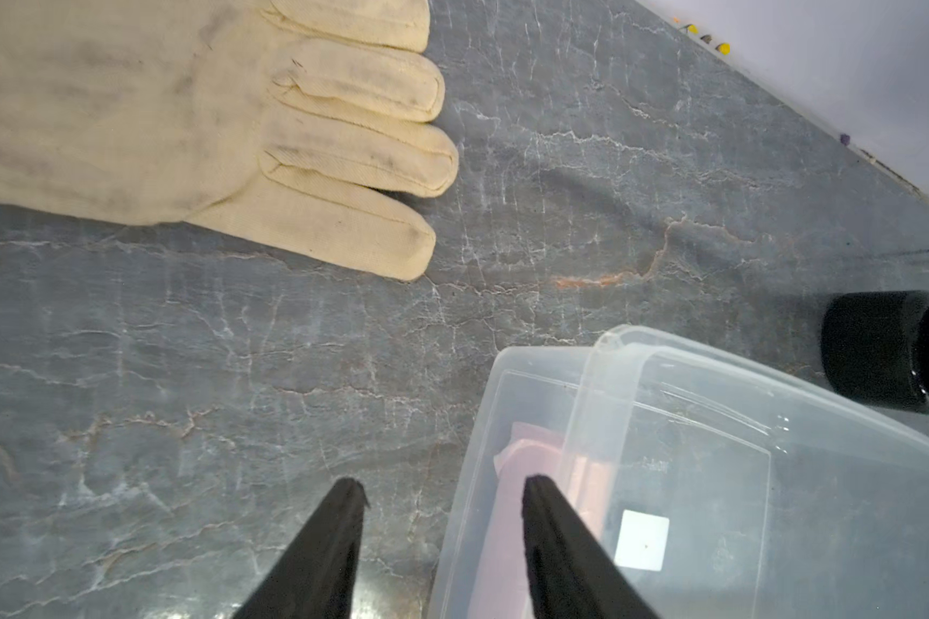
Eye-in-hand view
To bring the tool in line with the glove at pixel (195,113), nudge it left.
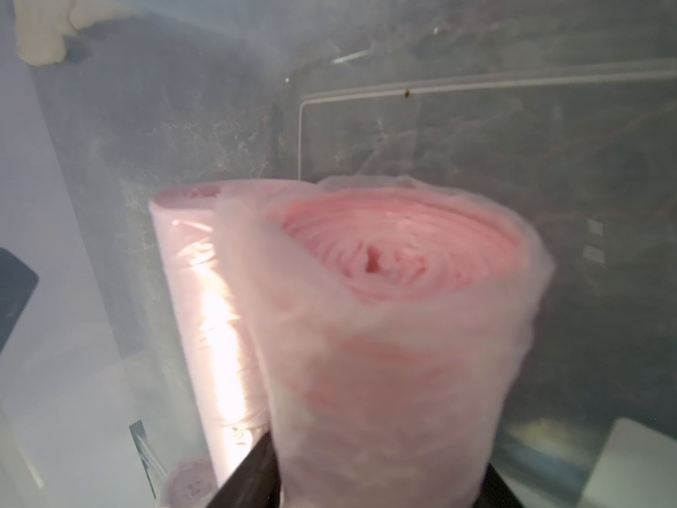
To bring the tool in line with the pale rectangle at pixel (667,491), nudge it right.
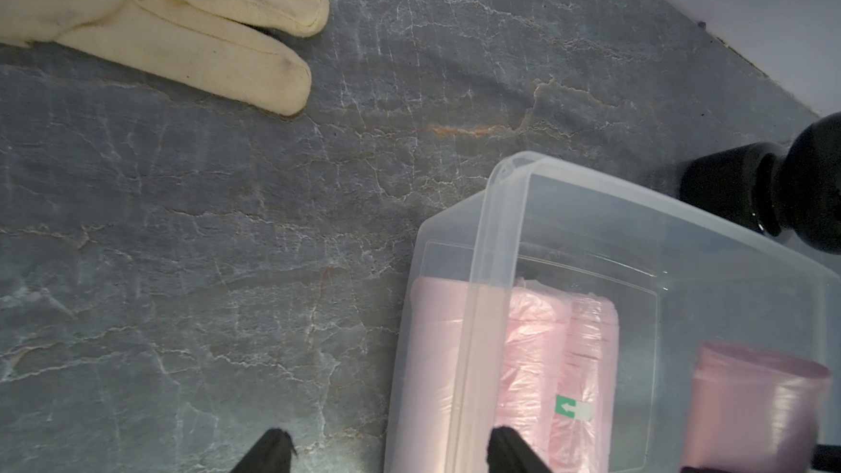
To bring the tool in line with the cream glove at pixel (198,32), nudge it left.
